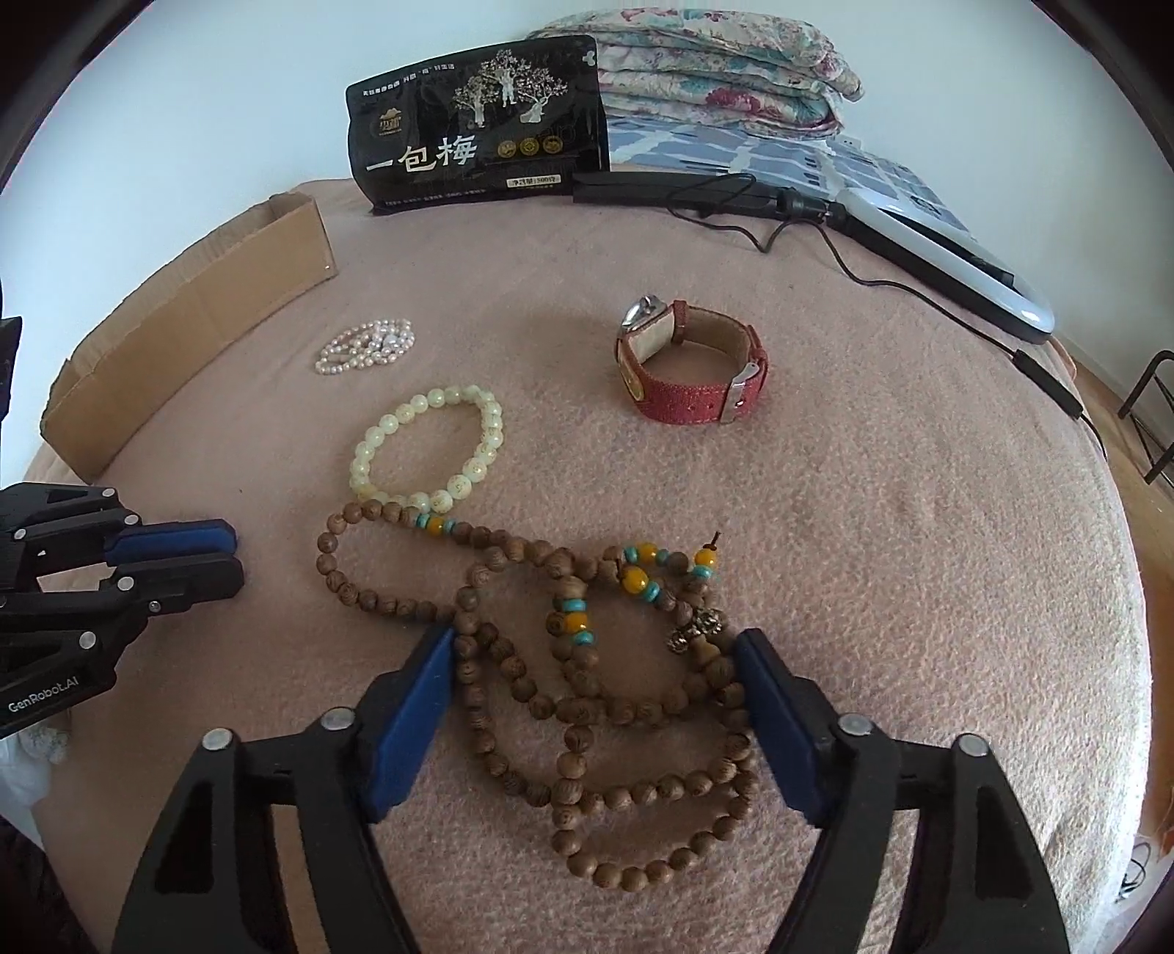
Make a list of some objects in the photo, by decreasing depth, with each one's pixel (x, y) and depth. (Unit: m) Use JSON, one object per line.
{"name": "white pearl bracelet", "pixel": [381, 342], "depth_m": 0.194}
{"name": "red leather strap watch", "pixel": [649, 324], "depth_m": 0.164}
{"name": "brown wooden bead necklace", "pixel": [665, 580], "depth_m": 0.122}

